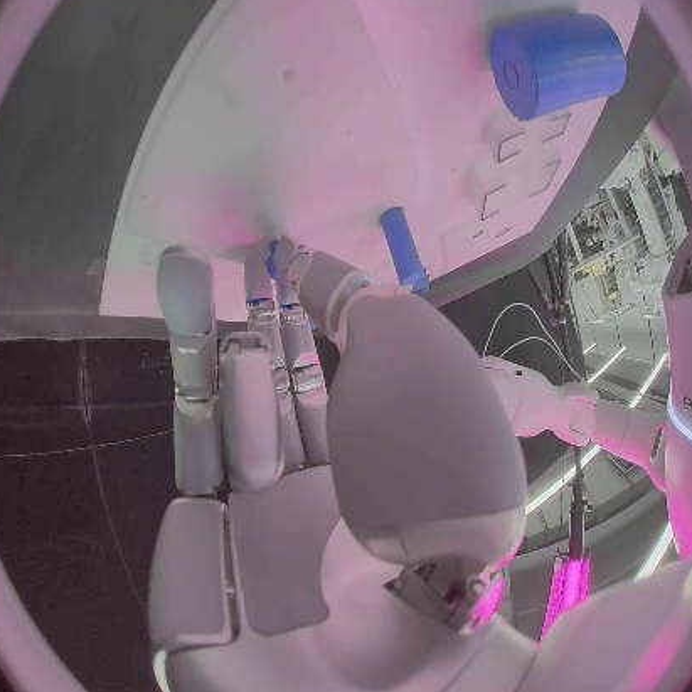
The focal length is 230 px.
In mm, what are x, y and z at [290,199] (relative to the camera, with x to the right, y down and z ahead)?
(-31, -65, 113)

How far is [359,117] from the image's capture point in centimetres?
7.9

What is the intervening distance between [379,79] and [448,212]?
131mm

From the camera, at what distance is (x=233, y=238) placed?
12.4 centimetres

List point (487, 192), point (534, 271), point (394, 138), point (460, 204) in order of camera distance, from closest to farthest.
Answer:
point (394, 138) → point (487, 192) → point (460, 204) → point (534, 271)

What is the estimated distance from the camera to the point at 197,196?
8.7 cm

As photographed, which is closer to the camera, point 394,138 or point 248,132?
point 248,132

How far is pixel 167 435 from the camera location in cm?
57.3

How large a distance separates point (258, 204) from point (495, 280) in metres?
0.765

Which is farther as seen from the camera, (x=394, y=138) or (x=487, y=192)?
(x=487, y=192)

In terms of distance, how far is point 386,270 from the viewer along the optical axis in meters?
0.252

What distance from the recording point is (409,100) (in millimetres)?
74

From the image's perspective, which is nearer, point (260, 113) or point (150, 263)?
point (260, 113)

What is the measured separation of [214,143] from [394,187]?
0.105 metres

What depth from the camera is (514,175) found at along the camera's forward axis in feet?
0.369

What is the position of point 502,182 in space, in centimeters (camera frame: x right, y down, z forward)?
(10.6, -8.6, 11.5)

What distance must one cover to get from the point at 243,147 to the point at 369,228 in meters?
0.108

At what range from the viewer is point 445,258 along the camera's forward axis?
0.888ft

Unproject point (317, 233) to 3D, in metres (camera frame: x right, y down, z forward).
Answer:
(-0.020, -0.063, 0.151)

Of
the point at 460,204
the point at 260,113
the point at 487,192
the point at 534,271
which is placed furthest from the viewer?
the point at 534,271

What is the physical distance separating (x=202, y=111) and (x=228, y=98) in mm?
10

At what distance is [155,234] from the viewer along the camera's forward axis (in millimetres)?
93

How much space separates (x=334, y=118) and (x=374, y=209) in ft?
0.239
